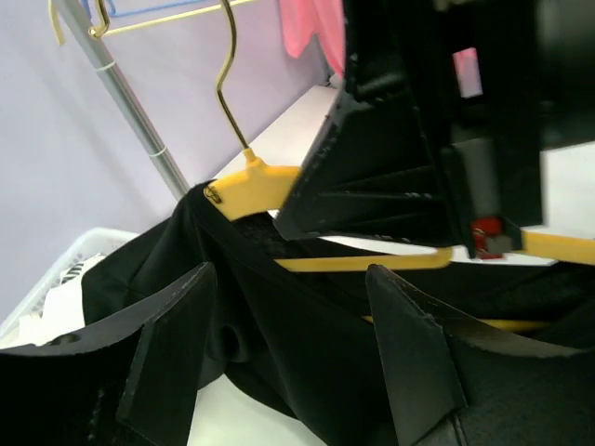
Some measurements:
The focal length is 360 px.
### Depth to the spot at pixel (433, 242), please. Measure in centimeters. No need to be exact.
13 centimeters

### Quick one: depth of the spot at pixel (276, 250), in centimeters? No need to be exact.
19 centimeters

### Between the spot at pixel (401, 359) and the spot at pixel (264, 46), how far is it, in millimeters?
803 millimeters

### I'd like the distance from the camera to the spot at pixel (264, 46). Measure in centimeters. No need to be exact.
78 centimeters

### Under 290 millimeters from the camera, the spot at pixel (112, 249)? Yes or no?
no

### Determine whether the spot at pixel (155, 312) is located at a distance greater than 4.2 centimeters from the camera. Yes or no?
yes

